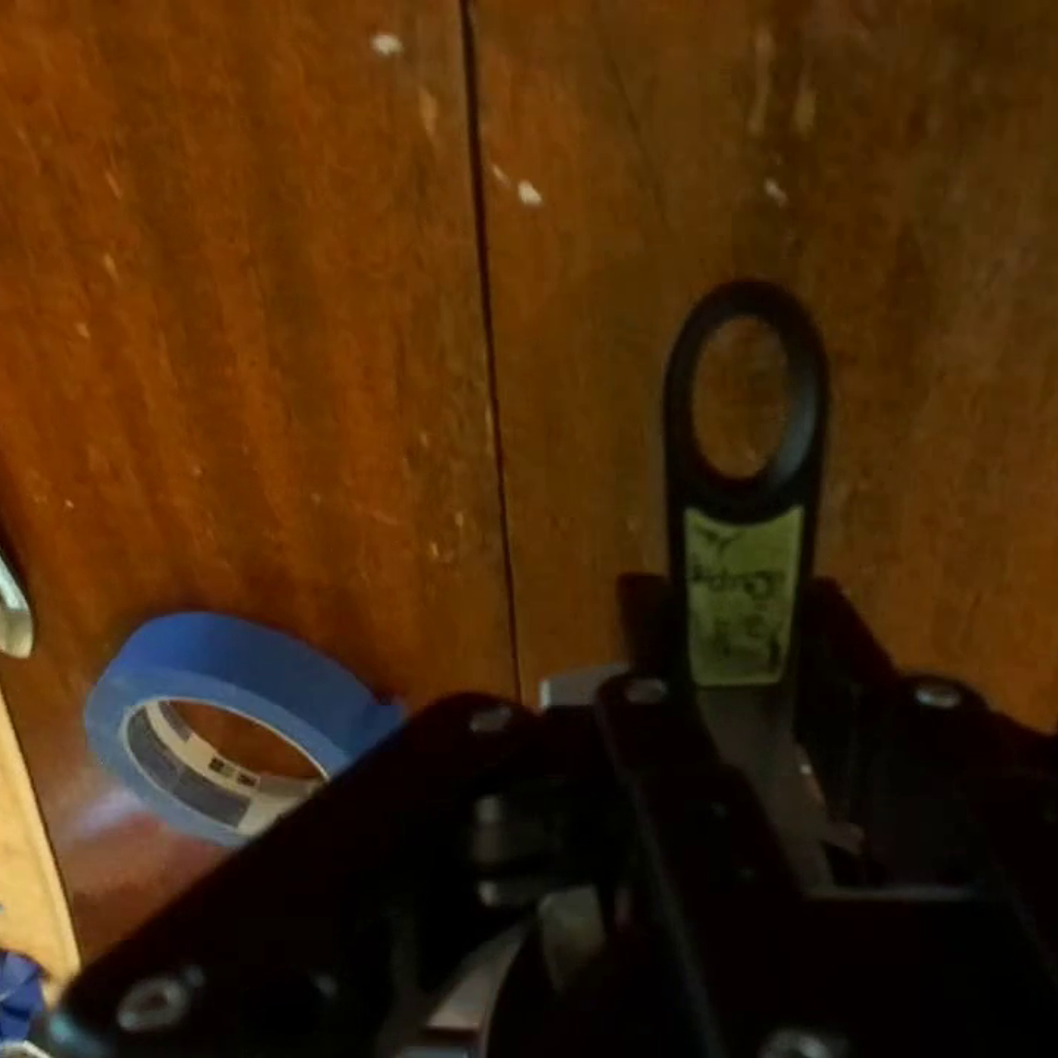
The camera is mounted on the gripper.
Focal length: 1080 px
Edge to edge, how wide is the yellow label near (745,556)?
0.015 metres
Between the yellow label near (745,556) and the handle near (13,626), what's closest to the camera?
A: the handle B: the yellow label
B
